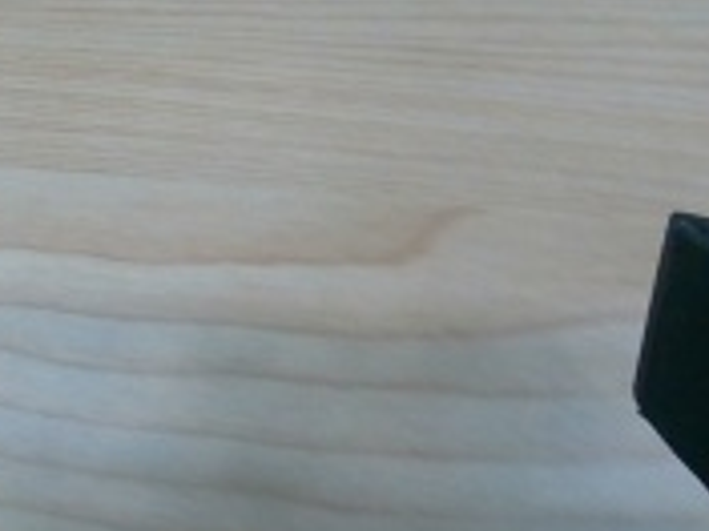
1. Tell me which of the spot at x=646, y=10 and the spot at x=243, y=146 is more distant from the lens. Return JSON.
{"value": "spot at x=646, y=10"}
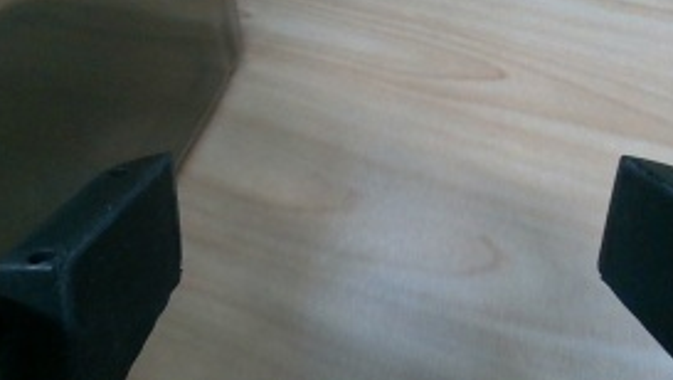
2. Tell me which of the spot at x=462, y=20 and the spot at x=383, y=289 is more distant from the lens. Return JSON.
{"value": "spot at x=462, y=20"}
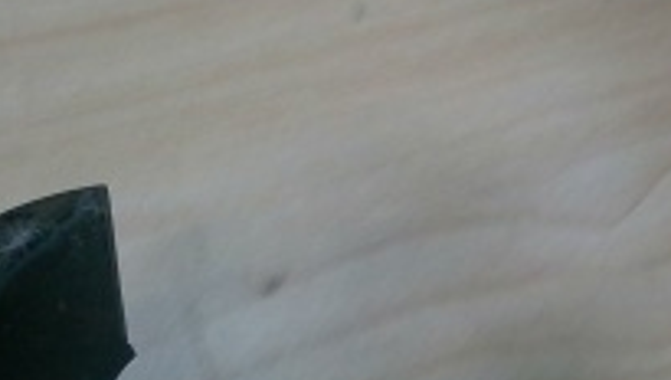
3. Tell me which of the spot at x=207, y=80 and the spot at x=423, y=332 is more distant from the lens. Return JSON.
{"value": "spot at x=207, y=80"}
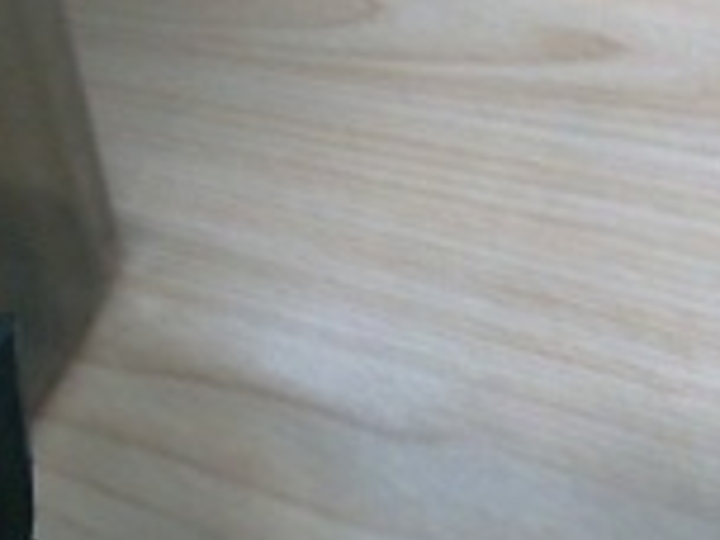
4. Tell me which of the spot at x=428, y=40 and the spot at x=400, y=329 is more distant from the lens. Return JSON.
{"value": "spot at x=428, y=40"}
